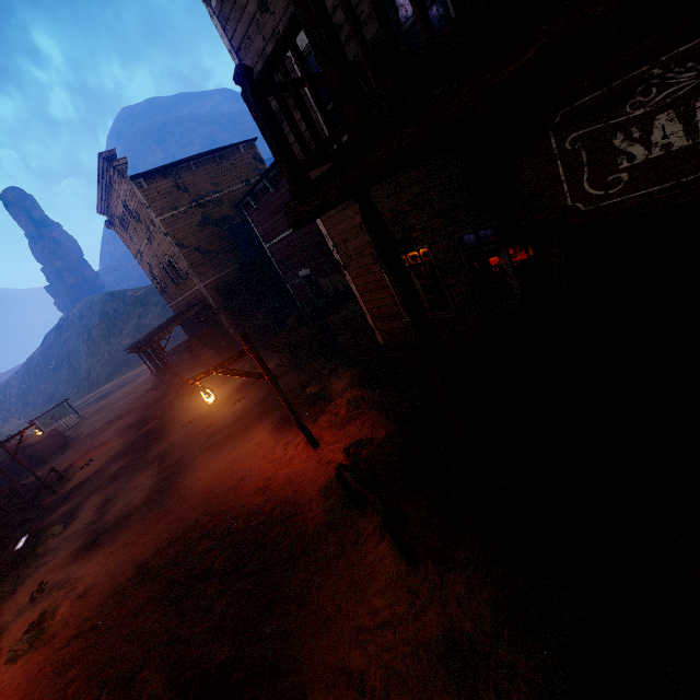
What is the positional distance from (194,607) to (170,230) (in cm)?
1859

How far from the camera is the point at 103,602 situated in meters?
7.61

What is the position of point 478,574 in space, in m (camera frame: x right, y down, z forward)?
(1.62, 2.83, 4.41)

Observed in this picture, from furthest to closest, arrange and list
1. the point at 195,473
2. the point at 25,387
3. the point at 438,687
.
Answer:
the point at 25,387 > the point at 195,473 > the point at 438,687

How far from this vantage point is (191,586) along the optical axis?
264 inches

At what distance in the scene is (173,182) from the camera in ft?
63.7

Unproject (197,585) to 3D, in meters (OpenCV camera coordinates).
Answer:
(-2.90, 4.48, 6.66)

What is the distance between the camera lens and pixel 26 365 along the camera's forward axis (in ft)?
239

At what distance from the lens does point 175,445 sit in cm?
1407

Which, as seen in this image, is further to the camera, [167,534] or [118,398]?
[118,398]

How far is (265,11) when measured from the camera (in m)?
6.07

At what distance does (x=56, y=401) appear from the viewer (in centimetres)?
6250

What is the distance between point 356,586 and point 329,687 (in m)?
1.14

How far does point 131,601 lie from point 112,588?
1.11 metres

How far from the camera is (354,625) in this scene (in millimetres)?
4605

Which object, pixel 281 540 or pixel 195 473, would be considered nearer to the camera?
pixel 281 540

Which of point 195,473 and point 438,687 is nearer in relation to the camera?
point 438,687

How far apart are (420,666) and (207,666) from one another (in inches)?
131

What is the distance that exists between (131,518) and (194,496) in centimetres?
239

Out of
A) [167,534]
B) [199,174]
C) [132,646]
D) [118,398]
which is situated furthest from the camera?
[118,398]

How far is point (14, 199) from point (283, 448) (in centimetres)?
10488

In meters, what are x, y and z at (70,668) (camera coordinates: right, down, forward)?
(-5.10, 5.82, 6.39)

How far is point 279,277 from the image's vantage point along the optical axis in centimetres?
2306
